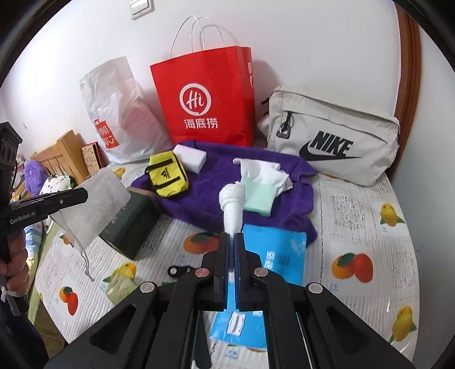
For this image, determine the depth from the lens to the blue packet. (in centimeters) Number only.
19.9
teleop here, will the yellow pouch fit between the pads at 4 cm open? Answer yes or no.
No.
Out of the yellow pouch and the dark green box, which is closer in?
dark green box
